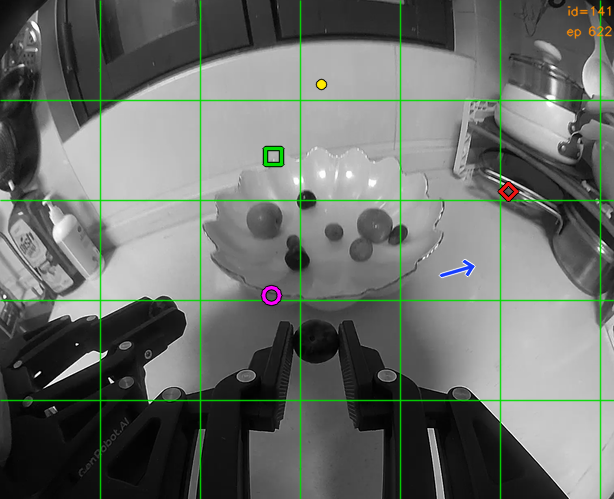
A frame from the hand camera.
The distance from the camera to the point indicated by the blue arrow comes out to 27.2 centimeters.
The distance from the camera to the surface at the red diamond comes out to 29.4 centimeters.
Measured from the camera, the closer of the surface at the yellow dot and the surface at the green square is the surface at the yellow dot.
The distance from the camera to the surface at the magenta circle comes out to 20.3 centimeters.
